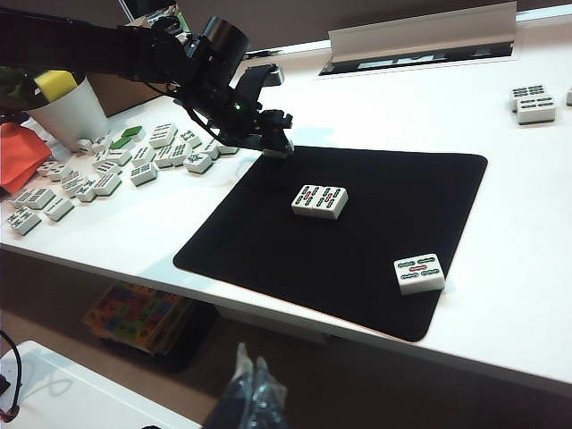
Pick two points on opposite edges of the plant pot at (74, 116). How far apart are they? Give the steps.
Actual size ≈ 13.0 cm
Edges: (49, 132), (99, 104)
Apparent size = √((99 - 49)² + (132 - 104)²) = 57 px
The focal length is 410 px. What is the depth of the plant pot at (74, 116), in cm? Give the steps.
Distance = focal length · actual size / apparent size = 410 · 13.0 / 57 = 93.5 cm
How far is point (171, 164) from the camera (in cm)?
79.2
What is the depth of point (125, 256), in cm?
63.1
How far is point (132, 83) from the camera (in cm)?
107.1
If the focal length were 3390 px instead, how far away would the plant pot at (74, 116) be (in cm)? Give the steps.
Distance = focal length · actual size / apparent size = 3390 · 13.0 / 57 = 773.2 cm
